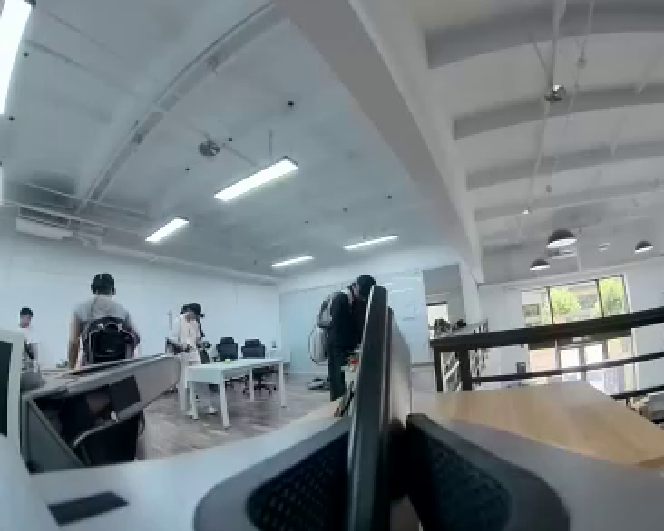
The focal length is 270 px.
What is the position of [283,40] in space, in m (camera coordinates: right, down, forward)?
(-0.520, -2.091, 2.219)

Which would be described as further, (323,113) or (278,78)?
(323,113)

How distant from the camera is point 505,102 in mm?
2881

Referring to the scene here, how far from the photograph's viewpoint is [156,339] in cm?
531.9

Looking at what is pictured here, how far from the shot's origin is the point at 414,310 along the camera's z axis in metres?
6.230

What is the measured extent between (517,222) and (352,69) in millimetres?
6263

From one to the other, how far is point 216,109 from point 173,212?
3.224m

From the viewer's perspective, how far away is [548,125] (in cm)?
301.5

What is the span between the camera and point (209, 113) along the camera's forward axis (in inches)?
121.00

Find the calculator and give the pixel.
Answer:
(367,403)

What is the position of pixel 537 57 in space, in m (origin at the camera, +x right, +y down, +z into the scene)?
(2.125, -2.371, 2.091)

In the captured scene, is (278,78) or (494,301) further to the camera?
(494,301)

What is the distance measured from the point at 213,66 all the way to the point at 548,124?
4.231 m

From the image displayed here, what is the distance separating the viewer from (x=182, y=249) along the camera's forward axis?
5.841m

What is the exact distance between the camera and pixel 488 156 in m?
3.988

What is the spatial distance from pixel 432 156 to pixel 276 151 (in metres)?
2.898

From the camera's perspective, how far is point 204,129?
10.936 feet

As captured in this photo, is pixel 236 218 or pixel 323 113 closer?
pixel 323 113
